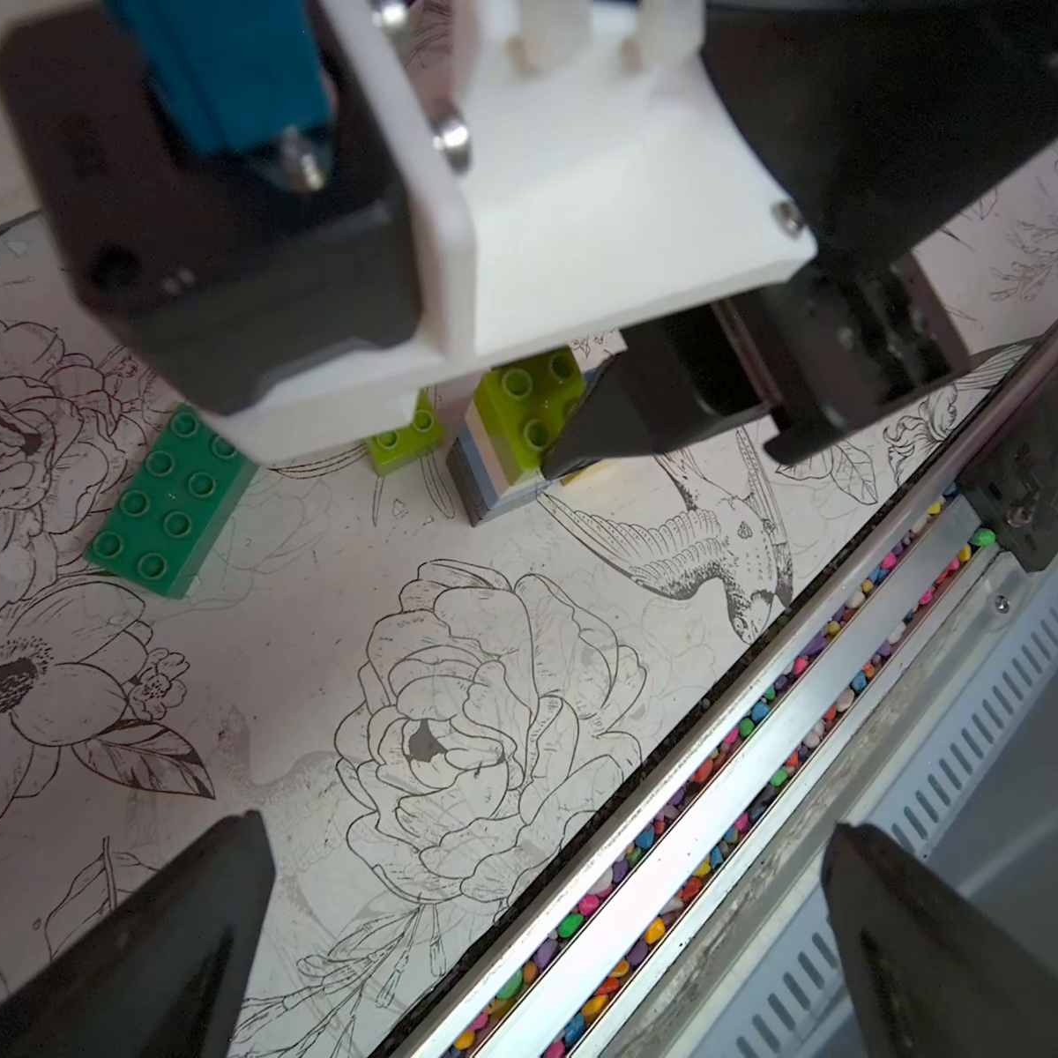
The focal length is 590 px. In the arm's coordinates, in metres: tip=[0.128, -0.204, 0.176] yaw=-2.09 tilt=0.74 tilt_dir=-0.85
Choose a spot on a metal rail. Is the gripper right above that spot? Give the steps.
Metal rail: pixel (740, 797)
Where the gripper would land: (442, 735)
Gap right in the picture ≈ 0.142 m
Gap up in the picture ≈ -0.032 m
Picture right, in the arm's axes = (cos(yaw), sin(yaw)) = (cos(-2.09), sin(-2.09)) = (-0.496, -0.868)
Picture up, in the arm's axes = (-sin(yaw), cos(yaw)) = (0.868, -0.496)
Move = gap right * picture right + gap up * picture up = 0.142 * (-0.496, -0.868) + (-0.032) * (0.868, -0.496) = (-0.098, -0.107) m
New position = tip + move = (0.128, -0.204) + (-0.098, -0.107) = (0.030, -0.311) m
Distance to move = sqrt((-0.098)^2 + (-0.107)^2) = 0.145 m
Lined up (within 0.02 m)? 0.145 >= 0.02, so no
